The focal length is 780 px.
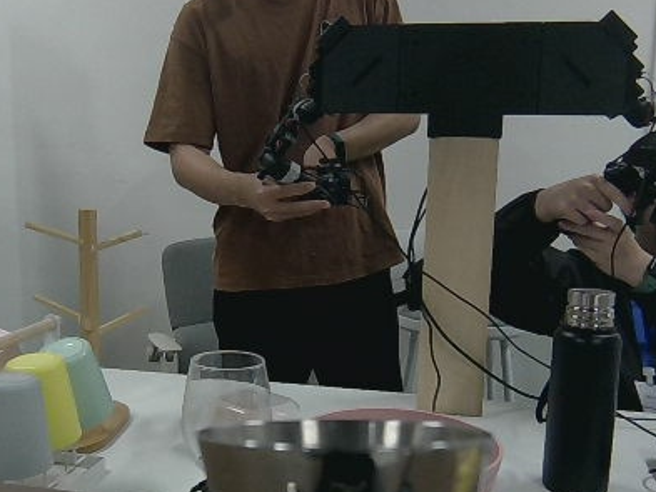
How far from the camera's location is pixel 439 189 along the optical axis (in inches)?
43.67

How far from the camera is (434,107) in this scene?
1.099 m

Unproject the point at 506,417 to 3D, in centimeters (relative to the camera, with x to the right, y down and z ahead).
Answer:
(25.8, 25.0, 112.9)

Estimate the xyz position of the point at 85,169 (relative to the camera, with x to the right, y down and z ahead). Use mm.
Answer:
(-801, -255, 2551)

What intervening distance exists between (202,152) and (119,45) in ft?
3.926

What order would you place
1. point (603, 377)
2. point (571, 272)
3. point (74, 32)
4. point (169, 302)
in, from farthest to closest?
point (74, 32)
point (169, 302)
point (571, 272)
point (603, 377)

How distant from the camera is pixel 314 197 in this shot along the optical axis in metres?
1.377

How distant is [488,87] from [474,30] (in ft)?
0.250

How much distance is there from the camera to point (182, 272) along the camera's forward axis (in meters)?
2.162

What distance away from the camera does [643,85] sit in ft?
3.630

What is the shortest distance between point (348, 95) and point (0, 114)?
5.984 ft

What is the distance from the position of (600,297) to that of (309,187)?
59.7 centimetres

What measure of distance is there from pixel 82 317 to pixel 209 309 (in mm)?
1170

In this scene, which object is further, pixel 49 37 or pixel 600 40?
pixel 49 37

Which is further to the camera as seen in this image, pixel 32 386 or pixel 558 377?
pixel 558 377

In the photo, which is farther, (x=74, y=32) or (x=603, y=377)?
(x=74, y=32)

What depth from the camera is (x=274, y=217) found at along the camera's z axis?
134.4cm

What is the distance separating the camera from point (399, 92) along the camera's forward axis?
1.105 metres

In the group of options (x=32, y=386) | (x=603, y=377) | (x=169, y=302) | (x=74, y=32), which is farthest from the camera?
(x=74, y=32)

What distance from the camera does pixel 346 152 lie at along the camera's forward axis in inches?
59.58

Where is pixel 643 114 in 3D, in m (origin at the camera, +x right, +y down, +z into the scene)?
(0.424, -0.176, 1.095)

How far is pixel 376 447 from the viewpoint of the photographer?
147mm

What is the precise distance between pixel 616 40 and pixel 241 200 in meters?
0.642
